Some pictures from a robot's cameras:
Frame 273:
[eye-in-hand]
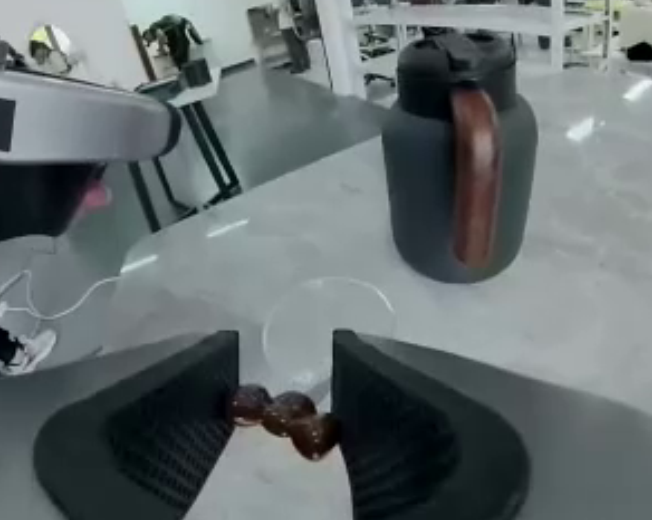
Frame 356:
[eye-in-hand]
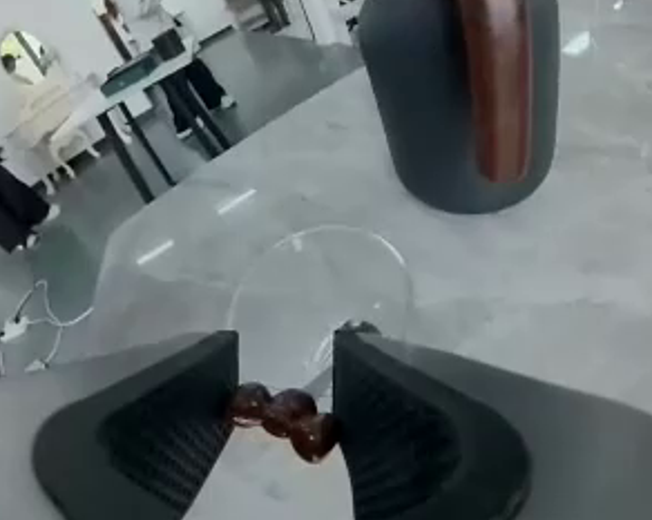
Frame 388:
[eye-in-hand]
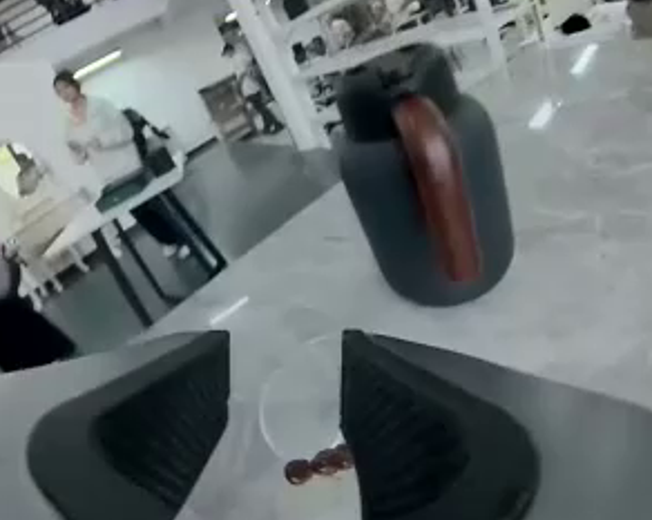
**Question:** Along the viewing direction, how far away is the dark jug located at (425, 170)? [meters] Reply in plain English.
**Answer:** The distance between the lens and the dark jug located at (425, 170) is 0.17 metres.

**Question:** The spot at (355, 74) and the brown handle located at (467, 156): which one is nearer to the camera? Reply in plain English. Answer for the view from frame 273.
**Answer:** Checking the spot at (355, 74) against the brown handle located at (467, 156), the one with less depth is the brown handle located at (467, 156).

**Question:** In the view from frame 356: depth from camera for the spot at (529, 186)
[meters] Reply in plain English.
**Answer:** The spot at (529, 186) is at a depth of 0.23 metres.

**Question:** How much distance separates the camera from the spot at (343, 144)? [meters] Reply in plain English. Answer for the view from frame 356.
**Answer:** The spot at (343, 144) has a depth from the camera of 0.37 metres.

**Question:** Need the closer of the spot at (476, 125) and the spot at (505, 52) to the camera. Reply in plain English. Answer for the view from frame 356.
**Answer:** Comparing how far the spot at (476, 125) and the spot at (505, 52) are from the camera, the nearer is the spot at (505, 52).

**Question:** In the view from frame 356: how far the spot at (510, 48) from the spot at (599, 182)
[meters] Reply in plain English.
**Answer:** The Euclidean distance from the spot at (510, 48) to the spot at (599, 182) measures 0.20 metres.

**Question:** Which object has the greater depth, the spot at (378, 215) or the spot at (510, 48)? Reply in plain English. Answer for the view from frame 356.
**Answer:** Between the spot at (510, 48) and the spot at (378, 215), the one that lies farther from the camera is the spot at (378, 215).

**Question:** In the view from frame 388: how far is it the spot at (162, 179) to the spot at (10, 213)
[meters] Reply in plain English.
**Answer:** The distance from the spot at (162, 179) to the spot at (10, 213) is 2.51 metres.

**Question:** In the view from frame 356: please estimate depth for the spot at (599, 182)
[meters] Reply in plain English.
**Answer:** Seen from the camera, the spot at (599, 182) lies at a depth of 0.23 metres.

